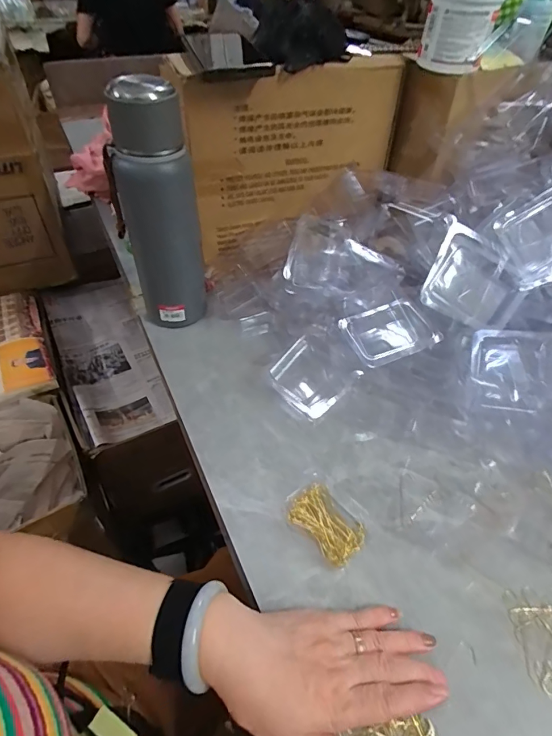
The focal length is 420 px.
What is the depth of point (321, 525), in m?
0.378
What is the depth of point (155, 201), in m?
0.444
